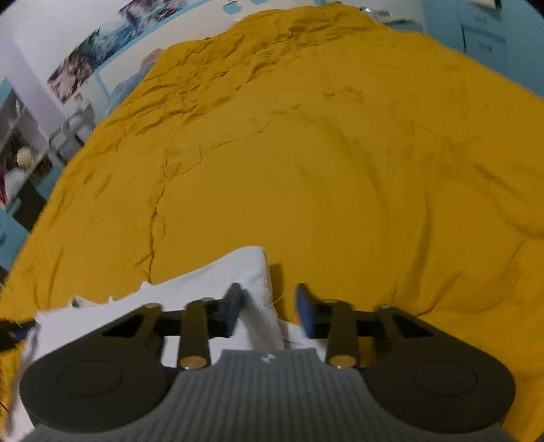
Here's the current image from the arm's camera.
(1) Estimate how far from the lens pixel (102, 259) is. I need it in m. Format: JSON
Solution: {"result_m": 0.316}
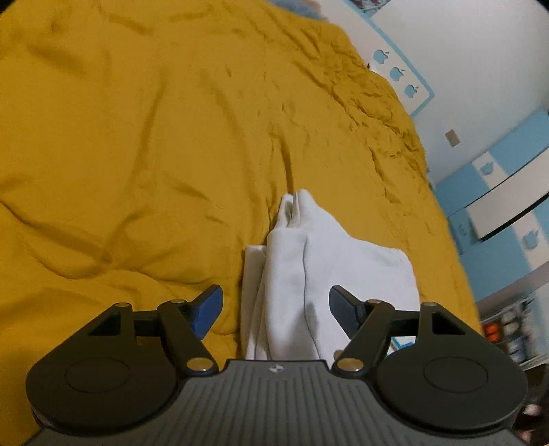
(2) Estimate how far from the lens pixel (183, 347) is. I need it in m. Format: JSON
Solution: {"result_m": 0.067}
